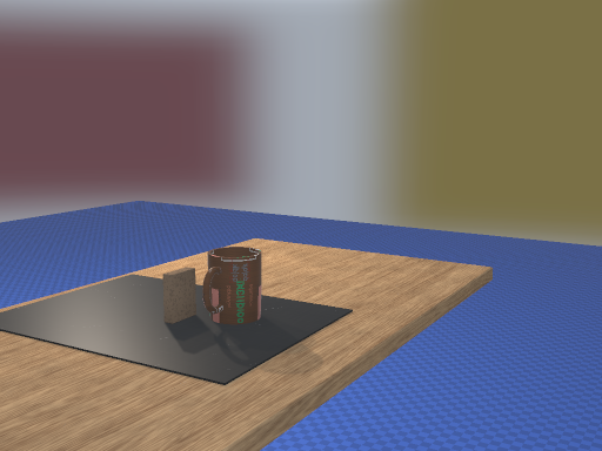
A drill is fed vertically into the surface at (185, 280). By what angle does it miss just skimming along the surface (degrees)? About 0 degrees.
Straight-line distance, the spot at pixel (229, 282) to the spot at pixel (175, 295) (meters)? About 0.080 m.
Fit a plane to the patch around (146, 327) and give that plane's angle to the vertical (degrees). About 90 degrees.
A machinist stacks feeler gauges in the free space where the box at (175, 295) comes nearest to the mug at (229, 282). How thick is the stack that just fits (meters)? About 0.020 m.
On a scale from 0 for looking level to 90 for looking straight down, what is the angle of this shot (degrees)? About 10 degrees.
